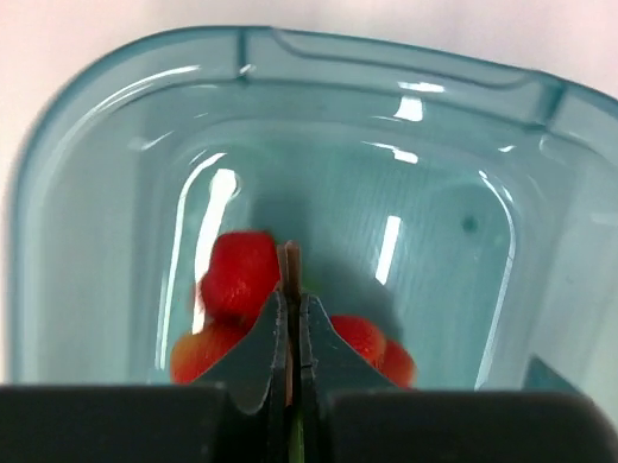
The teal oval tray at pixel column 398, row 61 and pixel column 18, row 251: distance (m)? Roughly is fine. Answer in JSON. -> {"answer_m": 0.23}
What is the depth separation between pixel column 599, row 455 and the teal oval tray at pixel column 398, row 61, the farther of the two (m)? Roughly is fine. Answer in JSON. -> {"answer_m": 0.20}
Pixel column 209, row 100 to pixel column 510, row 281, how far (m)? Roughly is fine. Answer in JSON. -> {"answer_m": 0.19}
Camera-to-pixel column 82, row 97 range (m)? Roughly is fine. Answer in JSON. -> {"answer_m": 0.24}
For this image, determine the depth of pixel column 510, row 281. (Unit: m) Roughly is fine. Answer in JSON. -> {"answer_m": 0.26}
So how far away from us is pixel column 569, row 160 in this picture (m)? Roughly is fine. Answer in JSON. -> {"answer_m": 0.24}
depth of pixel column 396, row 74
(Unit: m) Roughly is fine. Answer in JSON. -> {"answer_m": 0.23}
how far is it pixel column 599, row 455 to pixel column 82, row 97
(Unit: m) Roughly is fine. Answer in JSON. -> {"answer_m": 0.26}
